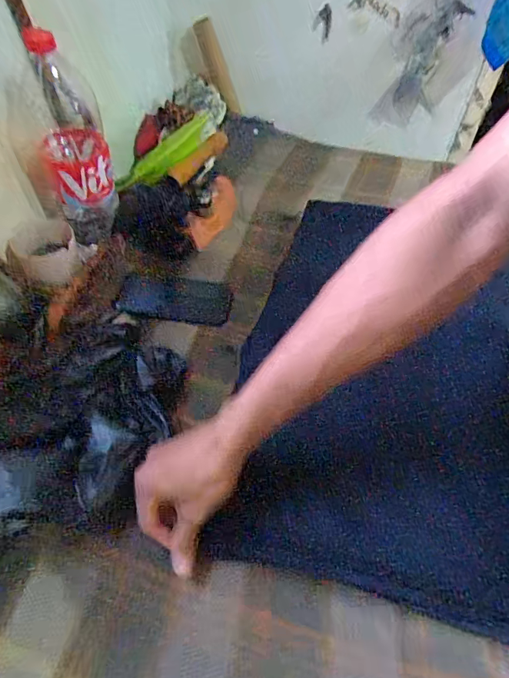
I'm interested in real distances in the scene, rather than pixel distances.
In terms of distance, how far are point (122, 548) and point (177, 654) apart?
0.346 feet

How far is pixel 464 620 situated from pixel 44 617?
38.3cm

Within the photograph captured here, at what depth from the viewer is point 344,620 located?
395 mm

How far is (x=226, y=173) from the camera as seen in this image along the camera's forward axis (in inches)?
32.58

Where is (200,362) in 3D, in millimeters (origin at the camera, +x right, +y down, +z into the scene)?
(-72, 31, 569)

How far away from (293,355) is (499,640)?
310 millimetres

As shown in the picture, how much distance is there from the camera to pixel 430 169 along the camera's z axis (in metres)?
0.832

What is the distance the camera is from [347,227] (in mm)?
699

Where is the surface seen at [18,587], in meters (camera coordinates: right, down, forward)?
(-0.223, 0.234, 0.405)

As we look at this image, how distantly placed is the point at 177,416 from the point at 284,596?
21.9 cm

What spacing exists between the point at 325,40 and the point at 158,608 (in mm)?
968

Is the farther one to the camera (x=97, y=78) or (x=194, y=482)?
(x=97, y=78)

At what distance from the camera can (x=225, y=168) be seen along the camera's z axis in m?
0.824

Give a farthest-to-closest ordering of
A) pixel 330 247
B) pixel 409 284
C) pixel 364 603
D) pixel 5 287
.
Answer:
pixel 330 247, pixel 5 287, pixel 364 603, pixel 409 284

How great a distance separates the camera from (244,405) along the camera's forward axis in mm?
360

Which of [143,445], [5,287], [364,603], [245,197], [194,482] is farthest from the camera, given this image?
[245,197]

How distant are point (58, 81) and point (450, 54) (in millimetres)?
719

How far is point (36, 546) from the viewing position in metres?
0.420

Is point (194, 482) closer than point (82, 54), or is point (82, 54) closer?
point (194, 482)

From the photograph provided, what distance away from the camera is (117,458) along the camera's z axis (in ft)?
1.488

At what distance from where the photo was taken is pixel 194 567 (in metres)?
0.397

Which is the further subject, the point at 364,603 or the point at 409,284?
the point at 364,603

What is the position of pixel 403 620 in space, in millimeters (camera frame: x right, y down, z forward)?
(136, 258, 393)
